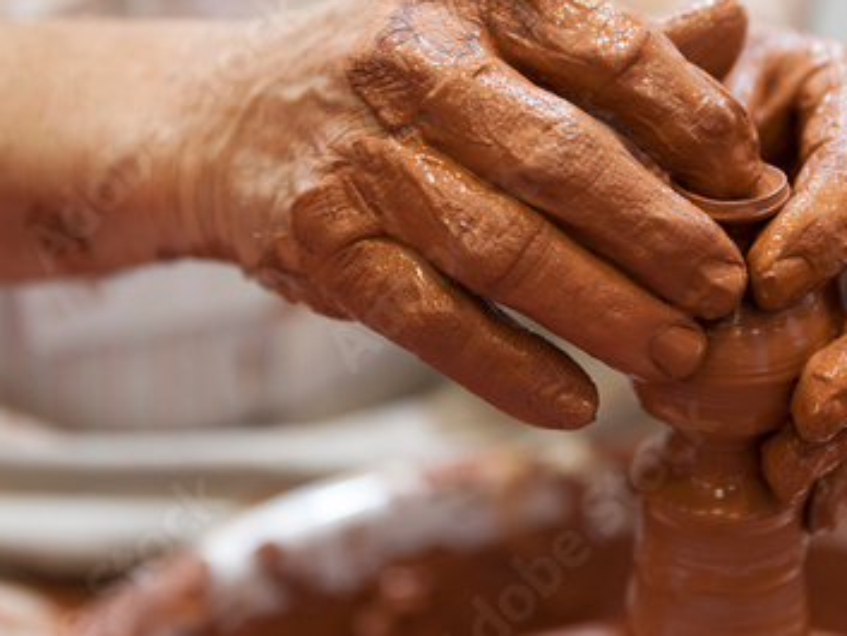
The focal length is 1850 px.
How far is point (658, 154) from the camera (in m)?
0.535
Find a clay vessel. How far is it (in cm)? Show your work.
Location: (721, 464)
Edge pixels: (701, 632), (769, 166)
Size in the image = √((769 - 701)² + (632 - 166)²) = 471 px
Physical size ≈ 14.5 cm
Depth = focal length · physical size / size in the image = 1850 · 14.5 / 471 = 57.0 cm
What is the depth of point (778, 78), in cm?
59.5
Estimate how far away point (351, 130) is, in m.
0.536
